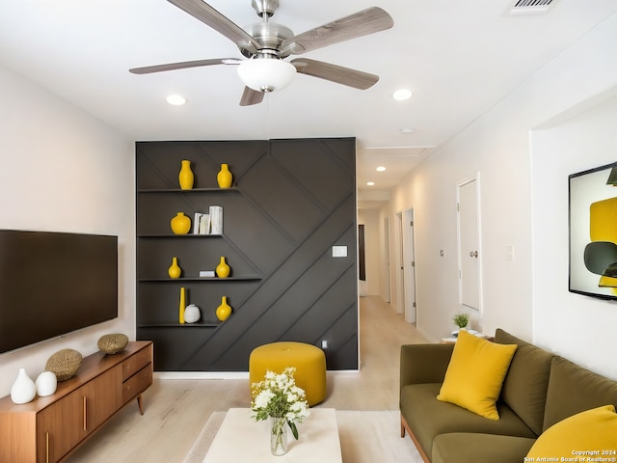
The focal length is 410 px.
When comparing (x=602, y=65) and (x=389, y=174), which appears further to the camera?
(x=389, y=174)

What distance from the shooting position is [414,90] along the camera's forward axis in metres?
3.27

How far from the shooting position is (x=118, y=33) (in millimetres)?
2348

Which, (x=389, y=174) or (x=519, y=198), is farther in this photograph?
(x=389, y=174)

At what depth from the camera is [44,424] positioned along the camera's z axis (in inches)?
92.8

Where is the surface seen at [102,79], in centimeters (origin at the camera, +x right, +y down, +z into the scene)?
(-150, -110, 298)

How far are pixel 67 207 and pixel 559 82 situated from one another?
3759mm

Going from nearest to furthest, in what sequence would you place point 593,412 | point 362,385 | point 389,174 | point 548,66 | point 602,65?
1. point 593,412
2. point 602,65
3. point 548,66
4. point 362,385
5. point 389,174

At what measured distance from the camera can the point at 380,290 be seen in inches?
462

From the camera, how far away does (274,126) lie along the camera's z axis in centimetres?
424

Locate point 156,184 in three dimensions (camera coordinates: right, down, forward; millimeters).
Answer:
(-1746, -538, 4719)

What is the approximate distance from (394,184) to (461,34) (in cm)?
639

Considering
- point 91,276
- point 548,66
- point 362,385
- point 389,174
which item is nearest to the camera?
point 548,66

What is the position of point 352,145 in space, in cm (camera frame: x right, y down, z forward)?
(50, -99, 469)

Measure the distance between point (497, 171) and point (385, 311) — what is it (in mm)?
5999

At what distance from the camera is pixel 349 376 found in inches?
178

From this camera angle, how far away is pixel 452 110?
3.78 metres

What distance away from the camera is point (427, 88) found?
3232mm

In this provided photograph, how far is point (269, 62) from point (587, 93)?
1.87 meters

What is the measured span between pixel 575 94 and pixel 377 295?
9826 mm

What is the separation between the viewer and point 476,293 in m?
4.12

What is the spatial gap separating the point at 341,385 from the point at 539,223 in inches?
97.7

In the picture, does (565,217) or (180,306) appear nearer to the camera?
(565,217)
